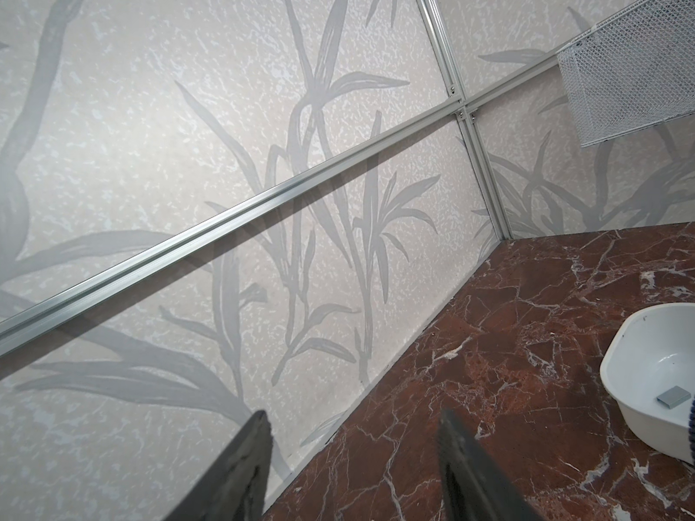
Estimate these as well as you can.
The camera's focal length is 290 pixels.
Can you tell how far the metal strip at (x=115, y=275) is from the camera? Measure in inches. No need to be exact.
15in
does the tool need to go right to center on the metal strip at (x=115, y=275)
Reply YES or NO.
NO
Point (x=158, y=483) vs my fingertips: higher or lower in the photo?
lower
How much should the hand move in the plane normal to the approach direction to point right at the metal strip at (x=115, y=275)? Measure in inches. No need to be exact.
12in to the left / 4in down
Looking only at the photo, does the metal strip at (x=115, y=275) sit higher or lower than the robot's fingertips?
higher
